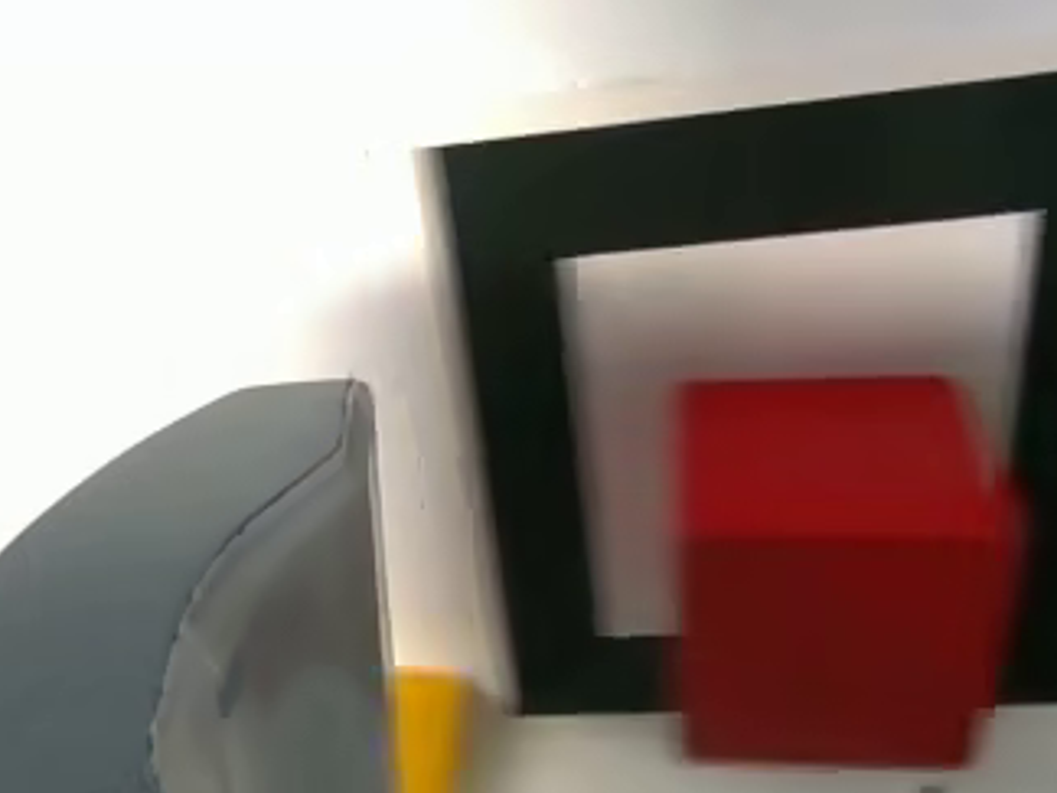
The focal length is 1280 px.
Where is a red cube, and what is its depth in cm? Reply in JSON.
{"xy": [849, 527], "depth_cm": 15.8}
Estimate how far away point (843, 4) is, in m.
0.158
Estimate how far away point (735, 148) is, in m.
0.170
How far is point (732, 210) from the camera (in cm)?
17.5
